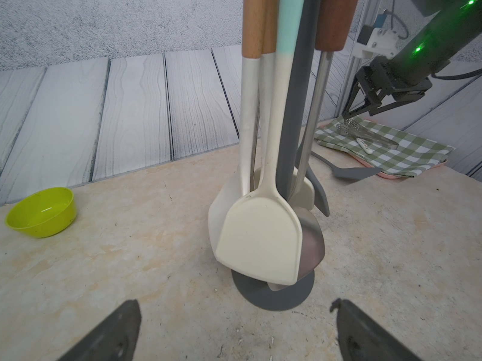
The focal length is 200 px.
sideways and up-down fingertip shift to the mint-green handle - right by 3.4cm, then up by 12.4cm
tool tip to the mint-green handle along axis - 10.0cm
